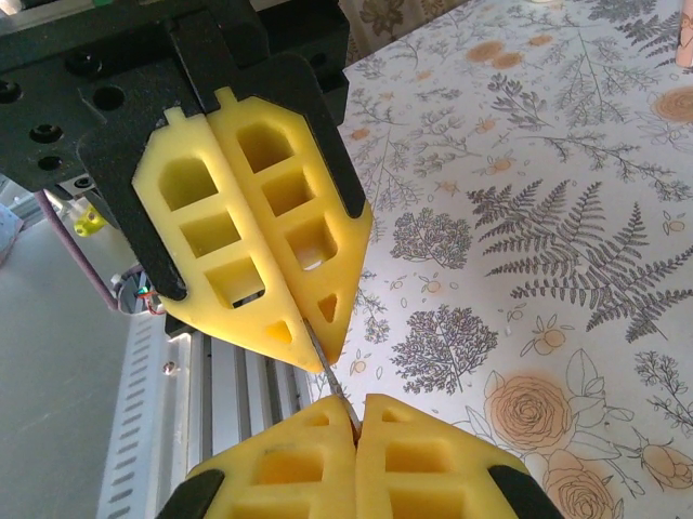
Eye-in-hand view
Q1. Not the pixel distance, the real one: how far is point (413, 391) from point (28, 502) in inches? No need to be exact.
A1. 12 inches.

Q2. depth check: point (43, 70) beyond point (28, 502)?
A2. Nope.

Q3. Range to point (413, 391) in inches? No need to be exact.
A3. 10 inches.

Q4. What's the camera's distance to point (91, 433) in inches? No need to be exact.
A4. 13 inches.

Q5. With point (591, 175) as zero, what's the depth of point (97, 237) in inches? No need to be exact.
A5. 10 inches.

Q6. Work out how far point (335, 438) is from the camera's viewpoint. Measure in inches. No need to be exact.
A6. 3 inches.

